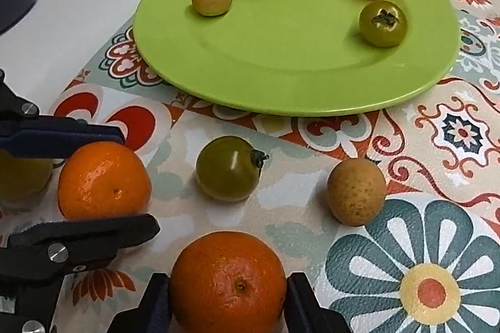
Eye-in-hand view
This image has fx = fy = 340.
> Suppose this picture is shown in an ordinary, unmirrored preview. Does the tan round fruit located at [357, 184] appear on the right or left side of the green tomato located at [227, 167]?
right
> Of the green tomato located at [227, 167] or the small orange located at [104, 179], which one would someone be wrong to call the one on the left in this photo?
the green tomato
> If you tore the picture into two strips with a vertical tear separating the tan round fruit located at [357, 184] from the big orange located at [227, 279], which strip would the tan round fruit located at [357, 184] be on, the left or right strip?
right
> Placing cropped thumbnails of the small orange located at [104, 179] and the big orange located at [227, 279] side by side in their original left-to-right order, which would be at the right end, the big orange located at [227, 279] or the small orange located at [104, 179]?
the big orange
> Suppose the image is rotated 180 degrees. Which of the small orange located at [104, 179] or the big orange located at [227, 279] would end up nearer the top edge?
the big orange
